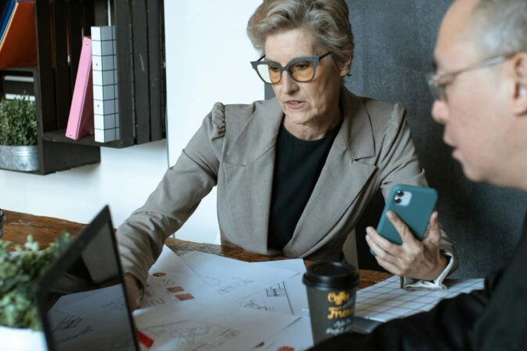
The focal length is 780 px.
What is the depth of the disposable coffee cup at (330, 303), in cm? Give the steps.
Edge pixels: (325, 261), (325, 340)
Real size ≈ 13.0 cm
Size in the image = 340 − 261 = 79 px
Distance = focal length × real size / size in the image = 780 × 13.0 / 79 = 128.4 cm
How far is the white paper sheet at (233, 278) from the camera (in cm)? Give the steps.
Edge pixels: (179, 258), (300, 269)
Real size ≈ 26.7 cm
Size in the image = √((300 − 179)² + (269 − 258)²) = 121 px
Distance = focal length × real size / size in the image = 780 × 26.7 / 121 = 172.1 cm
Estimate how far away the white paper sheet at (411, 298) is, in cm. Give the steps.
Edge pixels: (355, 312), (483, 279)
Real size ≈ 26.8 cm
Size in the image = √((483 − 355)² + (312 − 279)²) = 132 px
Distance = focal length × real size / size in the image = 780 × 26.8 / 132 = 158.4 cm
